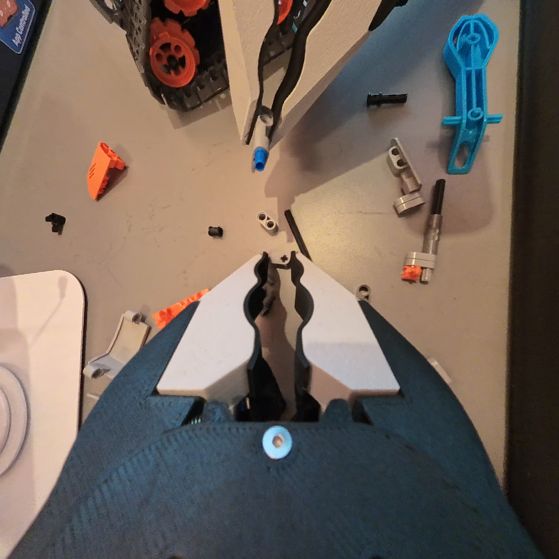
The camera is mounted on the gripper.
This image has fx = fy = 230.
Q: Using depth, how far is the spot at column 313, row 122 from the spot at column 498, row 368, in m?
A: 0.188
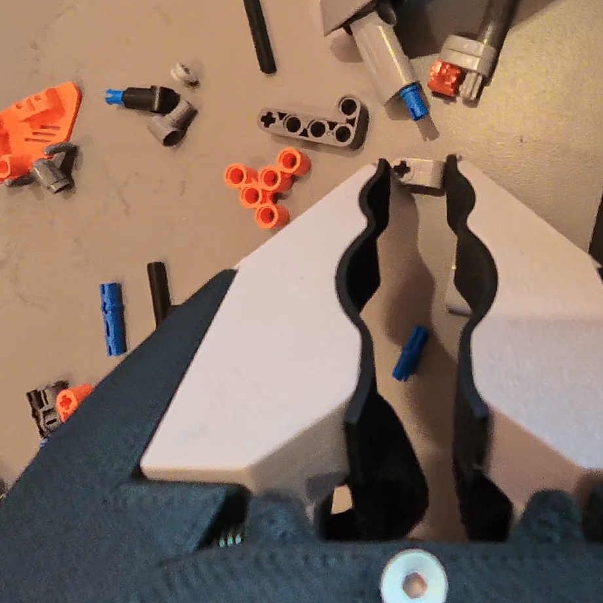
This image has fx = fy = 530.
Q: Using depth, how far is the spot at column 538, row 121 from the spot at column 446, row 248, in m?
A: 0.045
